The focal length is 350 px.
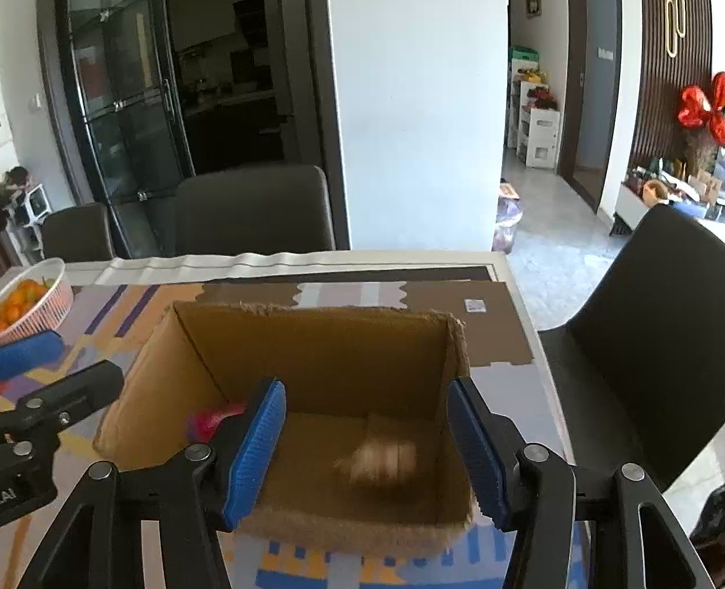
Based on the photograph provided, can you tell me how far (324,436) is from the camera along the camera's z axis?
32.3cm

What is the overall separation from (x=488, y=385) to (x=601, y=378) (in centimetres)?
42.5

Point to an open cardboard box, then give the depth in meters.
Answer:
(316, 347), 0.273 meters

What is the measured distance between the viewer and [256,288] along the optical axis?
0.540 m

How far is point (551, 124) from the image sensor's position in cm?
270.2

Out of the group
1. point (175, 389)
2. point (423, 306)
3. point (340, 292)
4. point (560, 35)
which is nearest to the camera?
point (175, 389)

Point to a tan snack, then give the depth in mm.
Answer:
[381,464], 263 mm

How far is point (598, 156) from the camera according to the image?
2559mm

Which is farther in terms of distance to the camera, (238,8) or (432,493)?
(238,8)

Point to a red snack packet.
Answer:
(210,419)

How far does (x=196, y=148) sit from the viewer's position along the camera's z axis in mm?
1437

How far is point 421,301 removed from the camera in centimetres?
48.8

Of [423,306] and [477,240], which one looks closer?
[423,306]

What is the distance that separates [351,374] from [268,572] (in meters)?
0.195

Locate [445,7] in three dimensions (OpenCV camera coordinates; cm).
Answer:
(26.7, -93.4, 84.8)

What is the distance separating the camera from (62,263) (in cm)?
52.4

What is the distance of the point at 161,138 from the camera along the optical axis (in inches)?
53.05

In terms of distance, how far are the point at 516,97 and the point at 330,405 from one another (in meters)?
3.874

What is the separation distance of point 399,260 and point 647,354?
0.487 meters

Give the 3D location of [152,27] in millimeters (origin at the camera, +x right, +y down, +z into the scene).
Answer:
(-900, -1130, 977)
